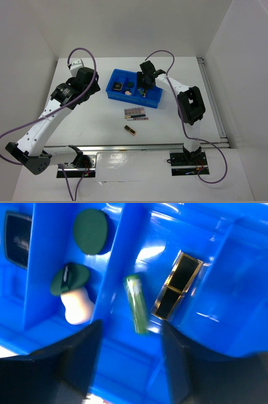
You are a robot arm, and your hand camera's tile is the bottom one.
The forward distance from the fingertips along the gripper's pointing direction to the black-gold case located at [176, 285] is 44 mm.
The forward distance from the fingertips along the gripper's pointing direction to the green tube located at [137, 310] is 37 mm.
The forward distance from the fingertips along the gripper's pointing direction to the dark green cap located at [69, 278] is 63 mm.
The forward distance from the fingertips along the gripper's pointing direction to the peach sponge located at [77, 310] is 38 mm.
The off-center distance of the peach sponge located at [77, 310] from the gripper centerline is 67 mm to the left.
